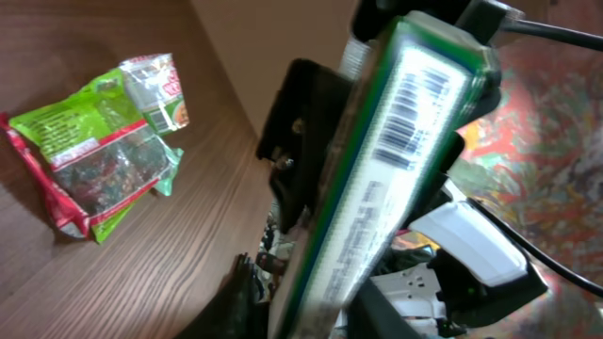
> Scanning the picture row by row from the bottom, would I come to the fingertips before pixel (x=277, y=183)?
yes
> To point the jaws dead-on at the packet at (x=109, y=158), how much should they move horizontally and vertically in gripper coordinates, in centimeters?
22.4cm left and 7.1cm down
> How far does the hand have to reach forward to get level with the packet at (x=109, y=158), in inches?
about 10.0in
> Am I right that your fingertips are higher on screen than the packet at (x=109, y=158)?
no
